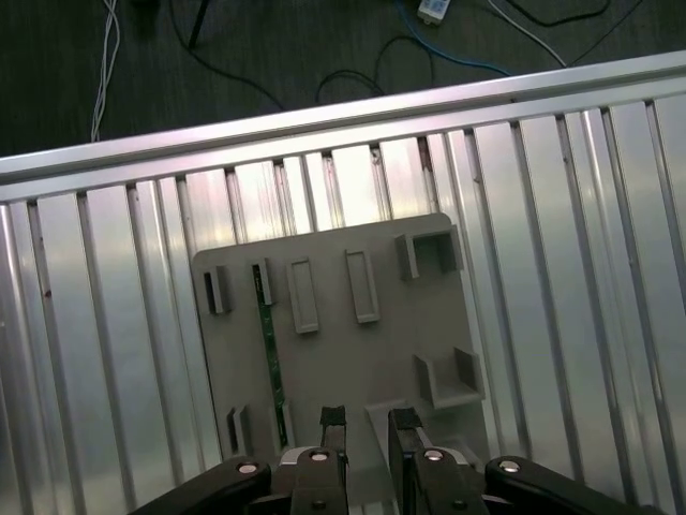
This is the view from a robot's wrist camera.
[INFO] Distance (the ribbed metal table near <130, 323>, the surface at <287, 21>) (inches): 43.8
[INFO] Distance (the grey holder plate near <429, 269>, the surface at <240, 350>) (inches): 6.3
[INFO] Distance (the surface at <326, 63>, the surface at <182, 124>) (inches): 17.0
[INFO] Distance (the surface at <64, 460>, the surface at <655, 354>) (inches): 19.1
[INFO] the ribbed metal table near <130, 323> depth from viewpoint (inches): 13.1
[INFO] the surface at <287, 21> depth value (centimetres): 117.8
